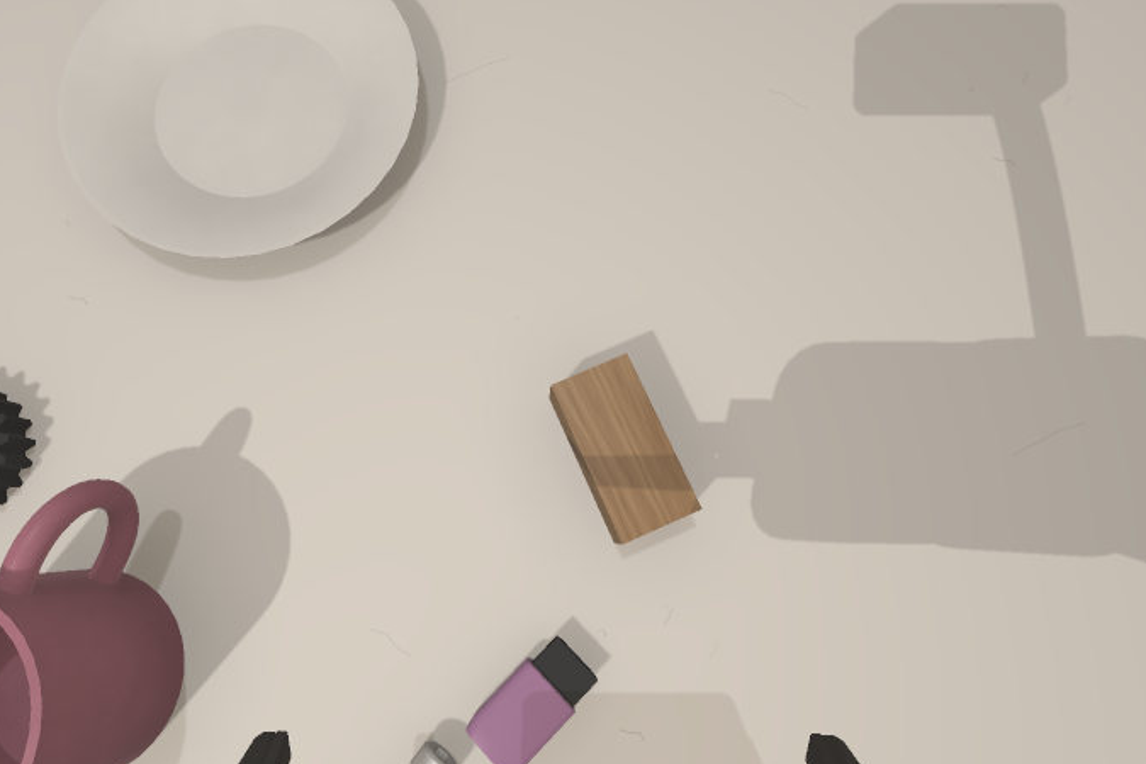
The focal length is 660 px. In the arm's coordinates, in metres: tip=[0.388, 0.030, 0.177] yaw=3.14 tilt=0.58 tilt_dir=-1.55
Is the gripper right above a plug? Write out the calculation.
Plug: at (530, 707)
Spot straight below the gripper: (540, 643)
Gap right in the picture ≈ -0.004 m
Gap up in the picture ≈ -0.020 m
Picture right, in the arm's axes = (cos(yaw), sin(yaw)) = (cos(3.14), sin(3.14)) = (-1.000, 0.002)
Picture up, in the arm's axes = (-sin(yaw), cos(yaw)) = (-0.002, -1.000)
Move = gap right × picture right + gap up × picture up = -0.004 × (-1.000, 0.002) + (-0.020) × (-0.002, -1.000) = (0.004, 0.020) m
New position = tip + move = (0.388, 0.030) + (0.004, 0.020) = (0.392, 0.050) m
Distance to move = √(0.004² + 0.020²) = 0.02040 m
Lined up (within 0.02 m)? 0.02040 ≥ 0.02, so no
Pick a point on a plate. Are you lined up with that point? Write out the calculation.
Plate: at (236, 109)
Spot straight below the gripper: (540, 643)
Gap right in the picture ≈ -0.136 m
Gap up in the picture ≈ 0.229 m
Picture right, in the arm's axes = (cos(yaw), sin(yaw)) = (cos(3.14), sin(3.14)) = (-1.000, 0.002)
Picture up, in the arm's axes = (-sin(yaw), cos(yaw)) = (-0.002, -1.000)
Move = gap right × picture right + gap up × picture up = -0.136 × (-1.000, 0.002) + 0.229 × (-0.002, -1.000) = (0.136, -0.229) m
New position = tip + move = (0.388, 0.030) + (0.136, -0.229) = (0.524, -0.199) m
Distance to move = √(0.136² + (-0.229)²) = 0.266 m
Lined up (within 0.02 m)? 0.266 ≥ 0.02, so no
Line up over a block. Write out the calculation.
Block: at (622, 450)
Spot straight below the gripper: (540, 643)
Gap right in the picture ≈ 0.030 m
Gap up in the picture ≈ 0.071 m
Picture right, in the arm's axes = (cos(yaw), sin(yaw)) = (cos(3.14), sin(3.14)) = (-1.000, 0.002)
Picture up, in the arm's axes = (-sin(yaw), cos(yaw)) = (-0.002, -1.000)
Move = gap right × picture right + gap up × picture up = 0.030 × (-1.000, 0.002) + 0.071 × (-0.002, -1.000) = (-0.030, -0.071) m
New position = tip + move = (0.388, 0.030) + (-0.030, -0.071) = (0.358, -0.041) m
Distance to move = √((-0.030)² + (-0.071)²) = 0.077 m
Already lined up (within 0.02 m)? 0.077 ≥ 0.02, so no
